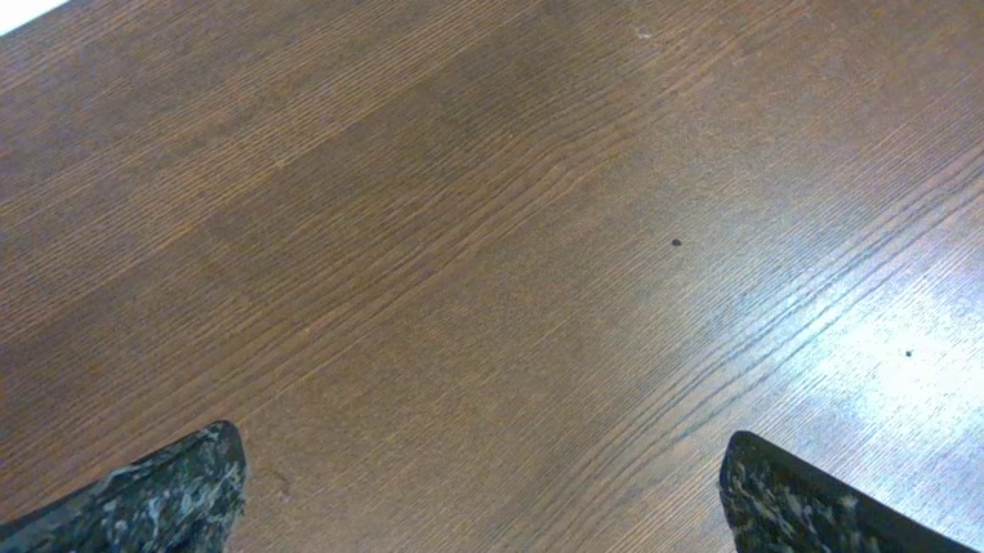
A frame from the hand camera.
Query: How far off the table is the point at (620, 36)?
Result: 0.0 cm
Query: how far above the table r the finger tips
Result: 18.9 cm
